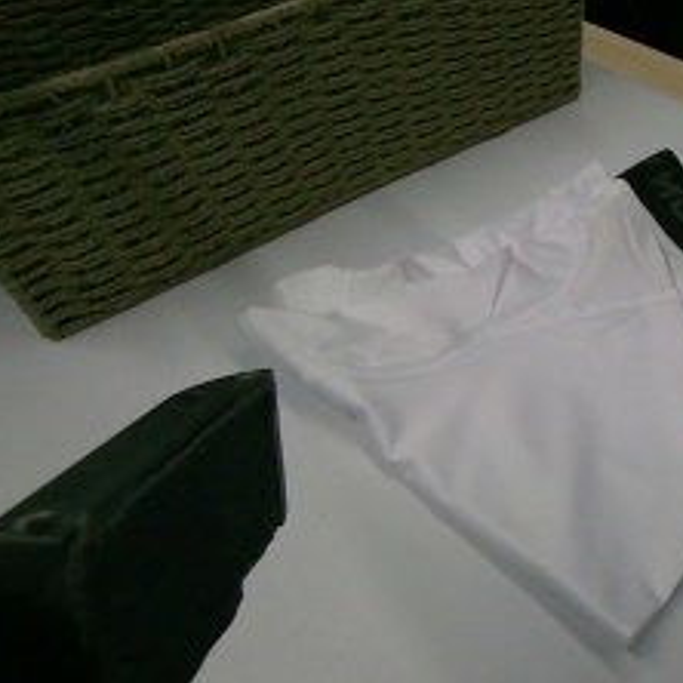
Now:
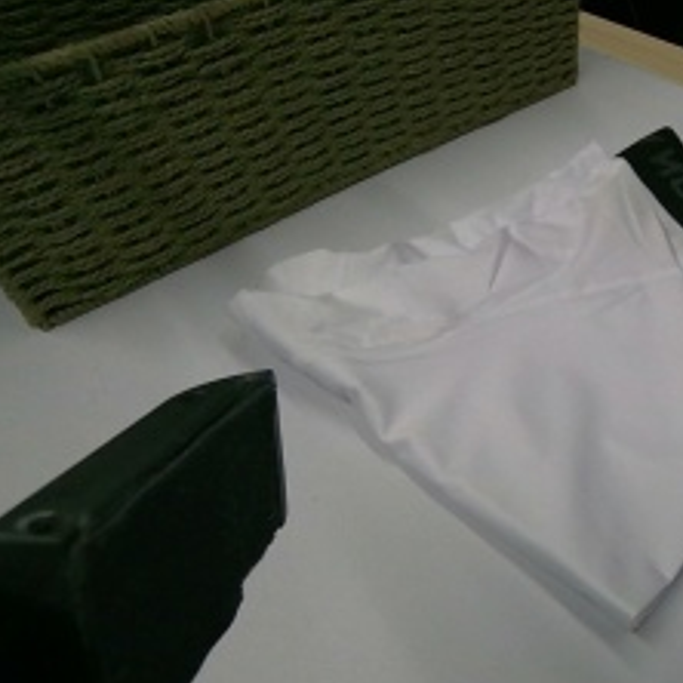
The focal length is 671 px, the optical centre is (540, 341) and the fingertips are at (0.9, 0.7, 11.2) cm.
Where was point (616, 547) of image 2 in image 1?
[613, 569]
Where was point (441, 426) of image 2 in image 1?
[445, 446]
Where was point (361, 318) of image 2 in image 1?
[367, 336]
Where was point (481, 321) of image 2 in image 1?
[484, 341]
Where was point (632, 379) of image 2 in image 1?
[630, 402]
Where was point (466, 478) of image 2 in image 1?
[469, 498]
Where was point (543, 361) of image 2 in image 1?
[543, 383]
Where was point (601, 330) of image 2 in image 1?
[600, 353]
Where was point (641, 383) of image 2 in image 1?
[638, 405]
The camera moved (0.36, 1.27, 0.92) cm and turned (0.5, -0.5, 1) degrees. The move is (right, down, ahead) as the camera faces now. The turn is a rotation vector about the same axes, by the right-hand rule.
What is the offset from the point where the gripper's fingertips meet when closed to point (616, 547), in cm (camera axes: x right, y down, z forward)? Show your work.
In image 1: (613, 569)
Lens distortion: small
Without the rotation = (613, 569) rotated by (-0.5, 0.5, -1) degrees = (623, 574)
Disparity in y = 574 - 547 = 27 px
Pixels from centre = 574 - 341 = 233 px
Depth = (focal length * move down - pixels from centre * move ahead) / disparity = (671 * 1.27 - 233 * 0.92) / 27 = (852.17 - 214.36) / 27 = 637.81 / 27 = 23.6 cm
Right of the camera = (x - centre x) * depth / focal length = (616 - 540) * 23.6 / 671 = 2.7 cm
Down from the camera = (y - centre y) * depth / focal length = (547 - 341) * 23.6 / 671 = 7.2 cm
From the fingertips = (right, down, depth) - fingertips = (2.7, 7.2, 23.6) - (0.9, 0.7, 11.2) = (1.8, 6.5, 12.4) cm
Between the fingers? no
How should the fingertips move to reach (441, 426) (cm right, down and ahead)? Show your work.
In image 1: (445, 446)
Lens distortion: small
Without the rotation = (445, 446) rotated by (-0.5, 0.5, -1) degrees = (453, 453)
Disparity in y = 453 - 426 = 27 px
Pixels from centre = 453 - 341 = 112 px
Depth = (focal length * move down - pixels from centre * move ahead) / disparity = (671 * 1.27 - 112 * 0.92) / 27 = (852.17 - 103.04) / 27 = 749.13 / 27 = 27.7 cm
Right of the camera = (x - centre x) * depth / focal length = (441 - 540) * 27.7 / 671 = -4.1 cm
Down from the camera = (y - centre y) * depth / focal length = (426 - 341) * 27.7 / 671 = 3.5 cm
From the fingertips = (right, down, depth) - fingertips = (-4.1, 3.5, 27.7) - (0.9, 0.7, 11.2) = (-5.0, 2.8, 16.5) cm
Between the fingers? no
